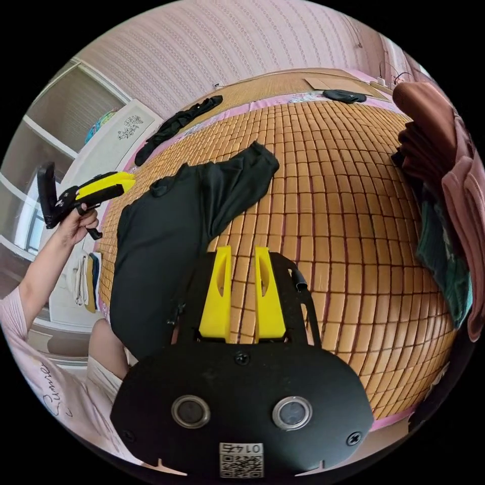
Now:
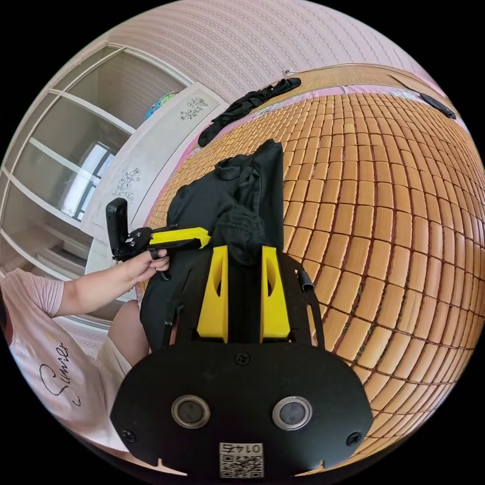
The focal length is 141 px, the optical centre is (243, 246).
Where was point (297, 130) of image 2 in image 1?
[204, 153]
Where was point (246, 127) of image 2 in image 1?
[173, 149]
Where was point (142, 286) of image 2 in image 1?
[105, 299]
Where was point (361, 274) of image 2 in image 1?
[229, 234]
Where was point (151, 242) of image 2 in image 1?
moved
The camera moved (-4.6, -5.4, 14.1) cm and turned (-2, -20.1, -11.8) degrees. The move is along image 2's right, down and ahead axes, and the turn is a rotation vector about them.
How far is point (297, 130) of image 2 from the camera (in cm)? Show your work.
Same point in image 1: (204, 153)
Lens distortion: too large to triangulate
Depth by eye: about 24.5 cm
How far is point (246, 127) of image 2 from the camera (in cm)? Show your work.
Same point in image 1: (173, 149)
Lens distortion: too large to triangulate
Depth by eye: about 45.4 cm
